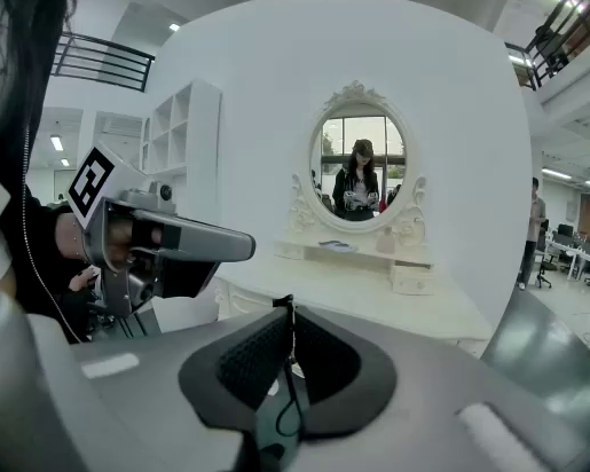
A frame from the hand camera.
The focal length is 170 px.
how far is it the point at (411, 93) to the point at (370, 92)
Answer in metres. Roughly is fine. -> approximately 0.19 metres
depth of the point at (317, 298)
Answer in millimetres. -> approximately 516 millimetres
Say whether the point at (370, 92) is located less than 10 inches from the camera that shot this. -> no
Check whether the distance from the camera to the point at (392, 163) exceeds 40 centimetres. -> yes
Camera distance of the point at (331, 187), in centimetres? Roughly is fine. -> approximately 80 centimetres
